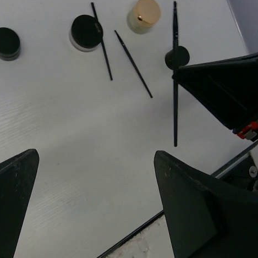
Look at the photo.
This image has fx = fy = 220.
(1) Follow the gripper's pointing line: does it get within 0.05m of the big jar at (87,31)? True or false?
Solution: False.
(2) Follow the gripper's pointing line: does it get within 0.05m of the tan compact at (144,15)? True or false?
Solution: False.
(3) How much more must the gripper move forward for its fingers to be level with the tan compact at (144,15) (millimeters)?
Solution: 359mm.
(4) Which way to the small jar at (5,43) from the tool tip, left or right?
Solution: Left.
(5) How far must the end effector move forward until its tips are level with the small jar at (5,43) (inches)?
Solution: 10in.
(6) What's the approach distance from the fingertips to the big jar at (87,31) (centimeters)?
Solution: 31cm.
